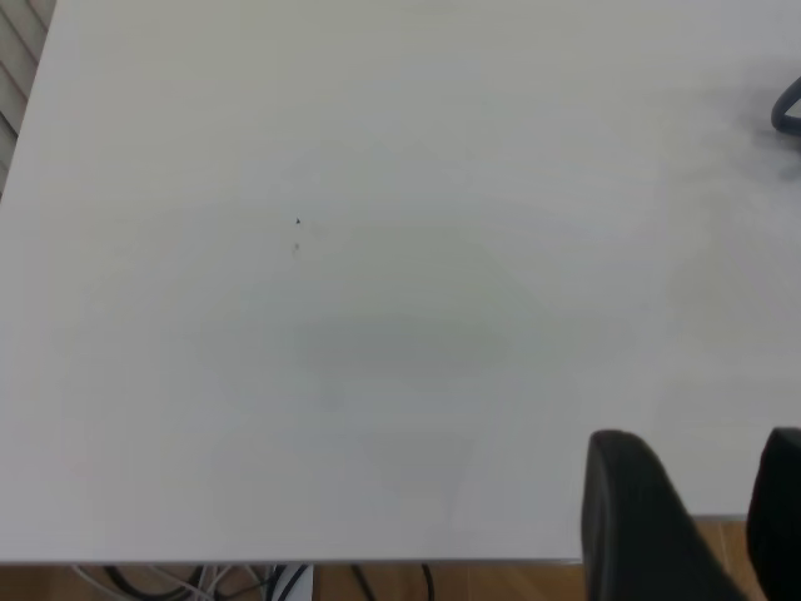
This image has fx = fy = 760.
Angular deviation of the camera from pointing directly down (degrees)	28
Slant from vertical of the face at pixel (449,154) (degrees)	90
